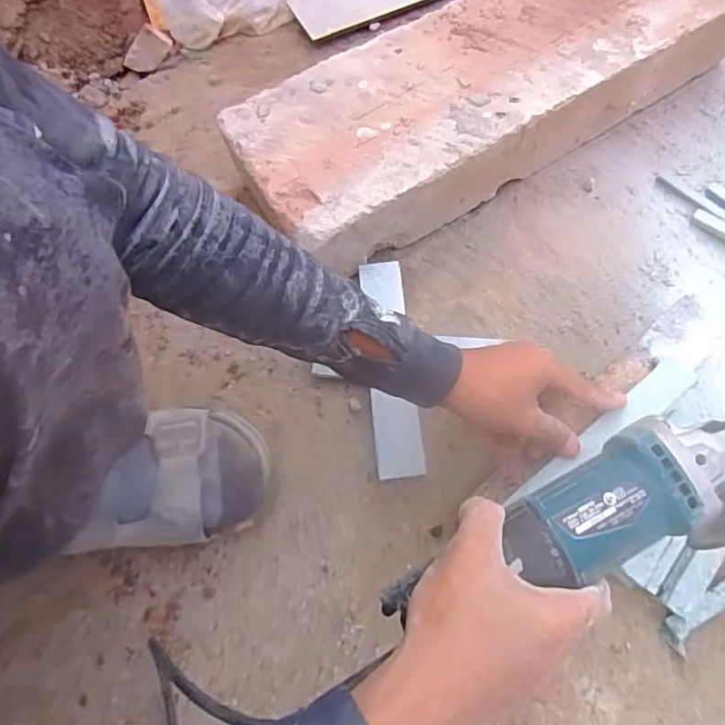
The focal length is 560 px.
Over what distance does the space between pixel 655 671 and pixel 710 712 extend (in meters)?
0.041

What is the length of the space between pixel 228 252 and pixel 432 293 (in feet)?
0.895

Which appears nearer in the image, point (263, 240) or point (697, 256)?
point (263, 240)

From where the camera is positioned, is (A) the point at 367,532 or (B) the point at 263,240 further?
(A) the point at 367,532

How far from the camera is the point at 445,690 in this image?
0.923 feet

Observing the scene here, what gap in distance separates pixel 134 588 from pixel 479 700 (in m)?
0.327

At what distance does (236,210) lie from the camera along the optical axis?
347mm

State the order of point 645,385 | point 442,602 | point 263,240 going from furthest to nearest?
point 645,385 > point 263,240 > point 442,602

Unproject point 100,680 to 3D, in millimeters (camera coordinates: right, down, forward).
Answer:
(-191, 228, 490)

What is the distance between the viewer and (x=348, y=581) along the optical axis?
0.488 metres

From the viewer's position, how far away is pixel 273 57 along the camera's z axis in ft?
2.417

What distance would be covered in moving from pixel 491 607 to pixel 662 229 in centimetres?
45.3

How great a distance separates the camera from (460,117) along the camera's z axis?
51.9cm

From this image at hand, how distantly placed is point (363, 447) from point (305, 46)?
56.3cm

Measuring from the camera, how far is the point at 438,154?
50.6cm

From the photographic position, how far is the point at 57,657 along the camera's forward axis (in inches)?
19.70

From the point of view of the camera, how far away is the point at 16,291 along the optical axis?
0.152 meters

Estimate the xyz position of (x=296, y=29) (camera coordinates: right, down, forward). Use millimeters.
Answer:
(-93, -480, 744)

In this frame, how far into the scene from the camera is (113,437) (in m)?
0.271

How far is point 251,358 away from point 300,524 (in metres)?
0.162

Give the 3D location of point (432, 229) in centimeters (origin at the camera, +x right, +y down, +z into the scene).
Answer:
(7.8, -14.8, 58.3)

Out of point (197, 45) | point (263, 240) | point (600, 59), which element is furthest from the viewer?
point (197, 45)

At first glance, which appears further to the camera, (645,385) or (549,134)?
(549,134)
